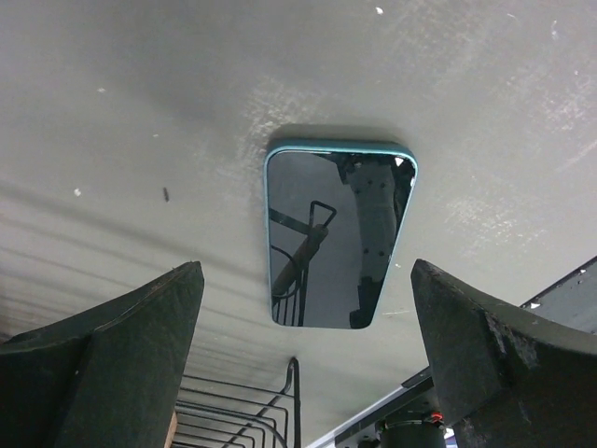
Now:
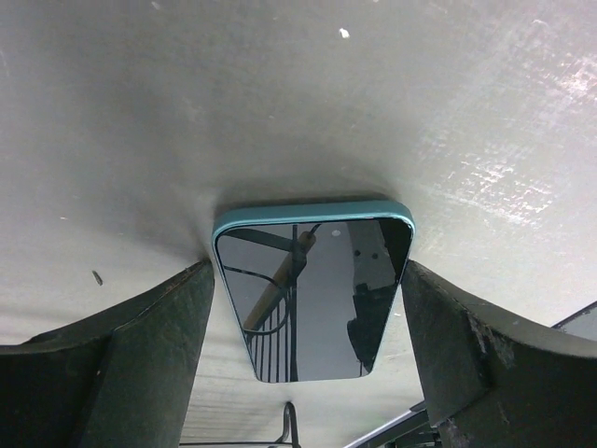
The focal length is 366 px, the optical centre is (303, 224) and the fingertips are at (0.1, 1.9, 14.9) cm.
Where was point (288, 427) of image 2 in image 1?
[291, 379]
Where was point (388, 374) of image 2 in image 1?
[385, 336]
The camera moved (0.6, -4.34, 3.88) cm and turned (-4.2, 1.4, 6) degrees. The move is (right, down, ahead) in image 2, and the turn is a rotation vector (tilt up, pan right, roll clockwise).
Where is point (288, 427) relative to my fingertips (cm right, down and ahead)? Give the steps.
In image 1: (291, 379)
Lens distortion: small
With the camera's turn undone = (291, 379) rotated by (4.2, -1.4, -6) degrees = (297, 349)
Shift in y = 349 − 427 = -78 px
Pixels from centre = 349 − 224 = 125 px
Depth = (focal length × move down − pixels from centre × move ahead) ÷ shift = (366 × (-4.34) − 125 × 3.88) ÷ (-78) = (-1588.44 − 485) ÷ (-78) = -2073.44 ÷ (-78) = 26.6 cm
Right of the camera = (x − centre x) × depth ÷ focal length = (288 − 303) × 26.6 ÷ 366 = -1.1 cm
Down from the camera = (y − centre y) × depth ÷ focal length = (427 − 224) × 26.6 ÷ 366 = 14.8 cm
Offset = (right, down, depth) − fingertips = (-1.1, 14.8, 26.6) − (0.1, 1.9, 14.9) = (-1.2, 12.9, 11.7) cm
Between the fingers? no
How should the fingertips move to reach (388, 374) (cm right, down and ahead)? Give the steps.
In image 1: (385, 336)
Lens distortion: small
With the camera's turn undone = (385, 336) rotated by (4.2, -1.4, -6) degrees = (384, 298)
Shift in y = 298 − 374 = -76 px
Pixels from centre = 298 − 224 = 74 px
Depth = (focal length × move down − pixels from centre × move ahead) ÷ shift = (366 × (-4.34) − 74 × 3.88) ÷ (-76) = (-1588.44 − 287.12) ÷ (-76) = -1875.56 ÷ (-76) = 24.7 cm
Right of the camera = (x − centre x) × depth ÷ focal length = (388 − 303) × 24.7 ÷ 366 = 5.7 cm
Down from the camera = (y − centre y) × depth ÷ focal length = (374 − 224) × 24.7 ÷ 366 = 10.1 cm
Offset = (right, down, depth) − fingertips = (5.7, 10.1, 24.7) − (0.1, 1.9, 14.9) = (5.6, 8.2, 9.8) cm
Between the fingers? no
